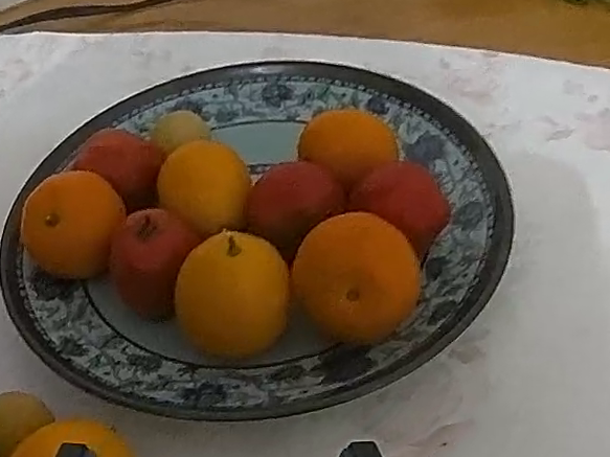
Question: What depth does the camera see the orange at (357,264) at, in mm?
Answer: Looks like 165 mm.

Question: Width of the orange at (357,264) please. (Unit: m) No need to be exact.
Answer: Close to 0.03 m.

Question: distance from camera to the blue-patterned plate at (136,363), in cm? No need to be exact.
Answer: Somewhere near 19 cm.

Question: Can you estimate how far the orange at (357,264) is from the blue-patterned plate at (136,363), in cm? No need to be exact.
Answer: Estimated: 7 cm.

